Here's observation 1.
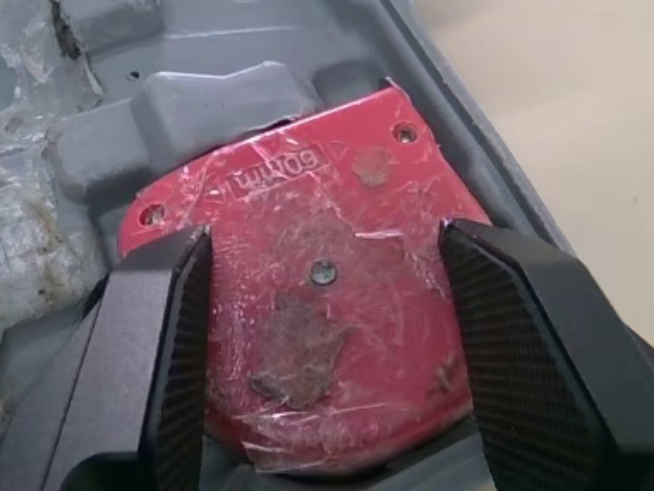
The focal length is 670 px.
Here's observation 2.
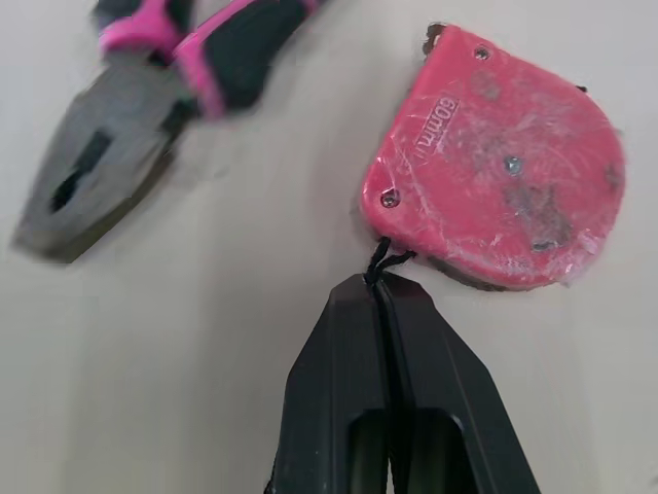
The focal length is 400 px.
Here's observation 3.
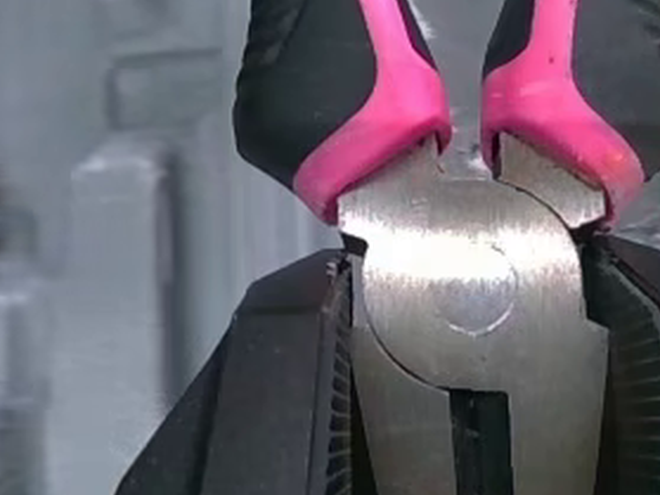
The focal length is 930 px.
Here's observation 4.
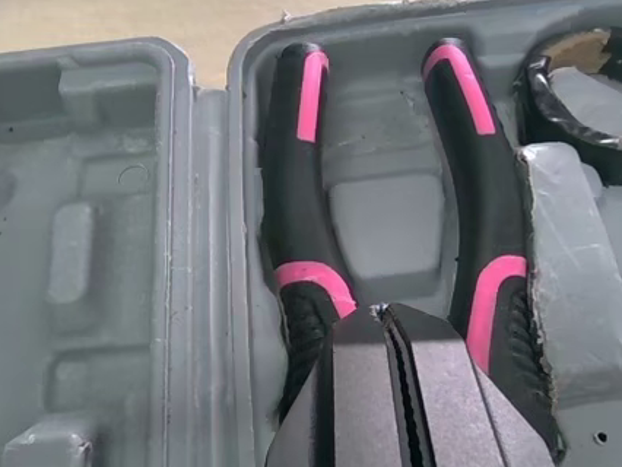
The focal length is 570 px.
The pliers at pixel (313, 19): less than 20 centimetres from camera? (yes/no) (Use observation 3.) Yes
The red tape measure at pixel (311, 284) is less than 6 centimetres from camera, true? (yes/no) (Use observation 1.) No
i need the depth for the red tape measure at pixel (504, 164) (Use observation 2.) Approx. 9.9 centimetres
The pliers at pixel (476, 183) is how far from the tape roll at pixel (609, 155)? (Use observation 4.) Approx. 3.3 centimetres
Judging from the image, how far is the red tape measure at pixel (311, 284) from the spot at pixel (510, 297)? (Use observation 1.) Approx. 3.7 centimetres
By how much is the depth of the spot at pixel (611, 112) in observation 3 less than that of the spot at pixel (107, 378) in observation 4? 3.3 centimetres
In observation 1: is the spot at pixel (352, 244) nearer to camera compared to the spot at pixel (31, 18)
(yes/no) Yes
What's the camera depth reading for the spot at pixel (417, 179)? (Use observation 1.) Approx. 11.6 centimetres
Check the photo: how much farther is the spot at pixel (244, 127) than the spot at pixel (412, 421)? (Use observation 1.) Approx. 2.6 centimetres
